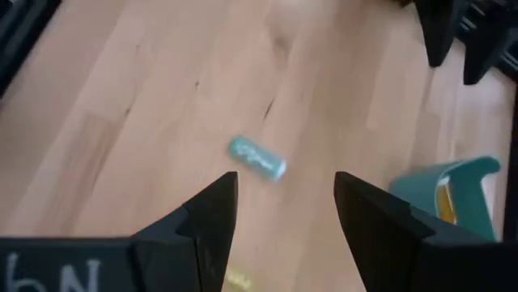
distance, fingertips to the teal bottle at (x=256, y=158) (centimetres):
18.4
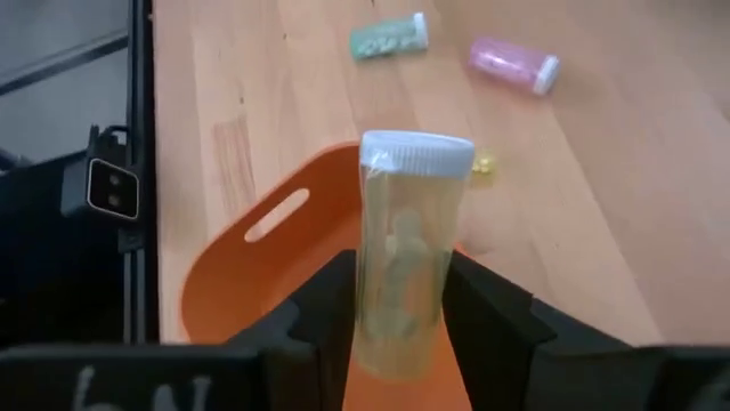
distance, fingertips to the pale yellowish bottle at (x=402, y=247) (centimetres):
1.9
